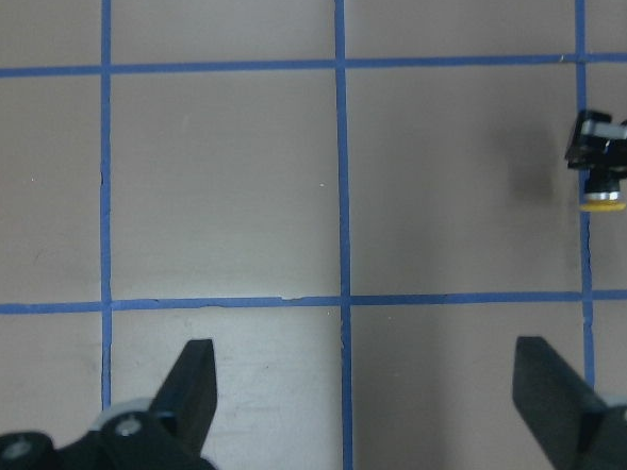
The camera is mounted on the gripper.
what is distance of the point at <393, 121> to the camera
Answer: about 50.0cm
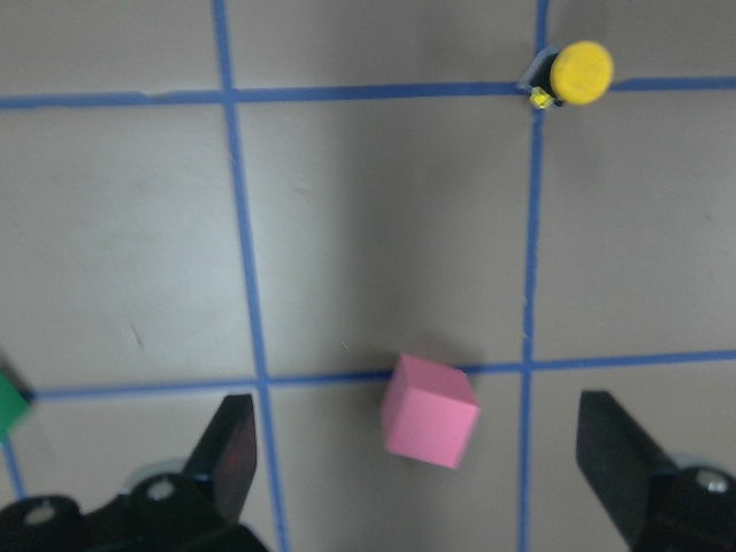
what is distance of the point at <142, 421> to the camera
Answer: about 49.0cm
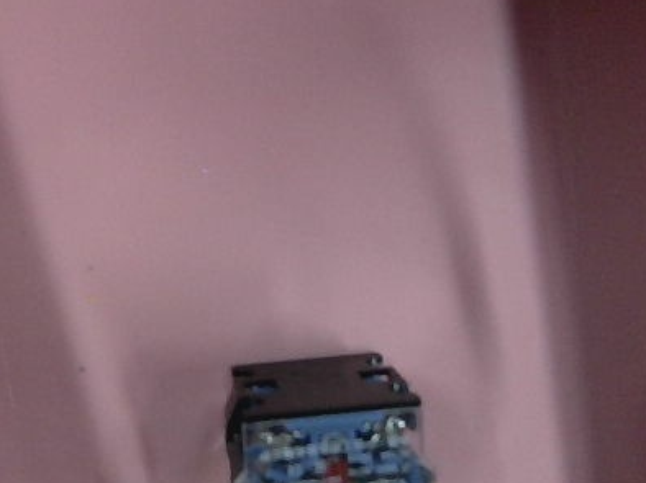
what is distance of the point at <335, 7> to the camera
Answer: about 14.7cm
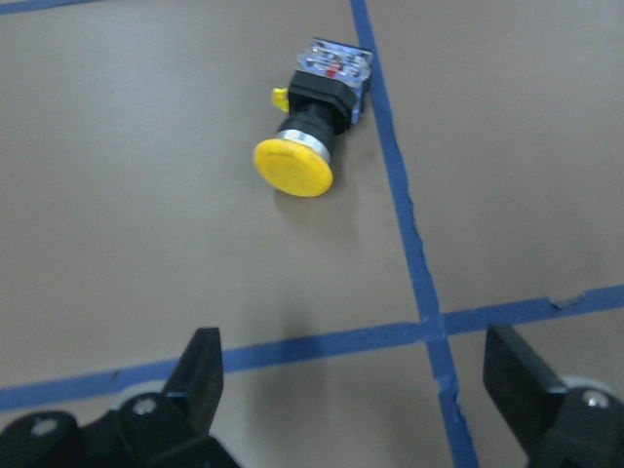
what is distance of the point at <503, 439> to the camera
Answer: about 18.4cm
